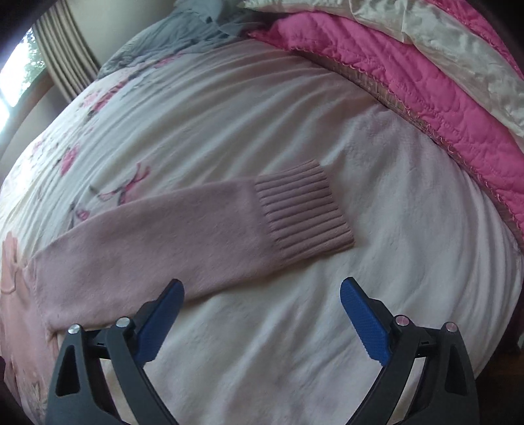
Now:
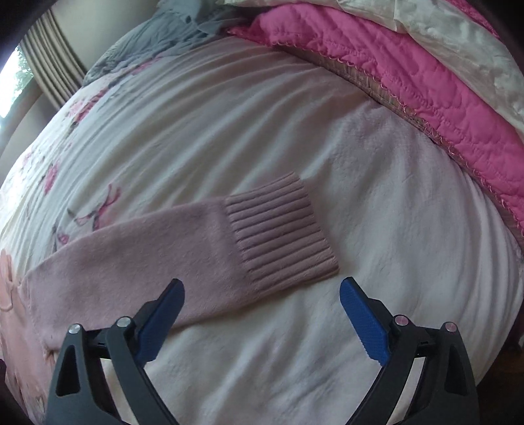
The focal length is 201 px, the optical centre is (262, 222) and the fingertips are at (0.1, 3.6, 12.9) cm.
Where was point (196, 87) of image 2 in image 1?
[222, 83]
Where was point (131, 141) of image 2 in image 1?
[160, 126]
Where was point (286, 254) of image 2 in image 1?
[309, 227]
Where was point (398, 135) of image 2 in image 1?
[403, 134]
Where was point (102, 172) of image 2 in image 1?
[130, 152]
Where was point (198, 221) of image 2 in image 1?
[229, 196]
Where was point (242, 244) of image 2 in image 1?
[270, 217]
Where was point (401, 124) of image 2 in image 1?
[405, 125]
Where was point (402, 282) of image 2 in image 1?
[409, 257]
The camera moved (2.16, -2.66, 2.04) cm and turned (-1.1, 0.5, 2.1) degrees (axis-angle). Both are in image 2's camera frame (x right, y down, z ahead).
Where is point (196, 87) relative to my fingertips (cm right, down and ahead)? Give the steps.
Same point in image 1: (222, 83)
Lens distortion: too large to triangulate
Depth ~ 21.7 cm
Right of the camera ~ -9.0 cm
Down from the camera ~ -18.4 cm
From the fingertips = (right, down, depth) - fingertips = (-9.0, -18.4, 21.7) - (0.1, 3.6, 12.9) = (-9.1, -22.0, 8.8) cm
Between the fingers? no
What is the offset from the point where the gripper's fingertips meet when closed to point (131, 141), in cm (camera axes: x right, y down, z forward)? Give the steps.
Same point in image 1: (160, 126)
Lens distortion: too large to triangulate
Depth ~ 19.4 cm
Right of the camera ~ -16.2 cm
Down from the camera ~ -10.0 cm
From the fingertips = (right, down, depth) - fingertips = (-16.2, -10.0, 19.4) - (0.1, 3.6, 12.9) = (-16.3, -13.6, 6.5) cm
Between the fingers? no
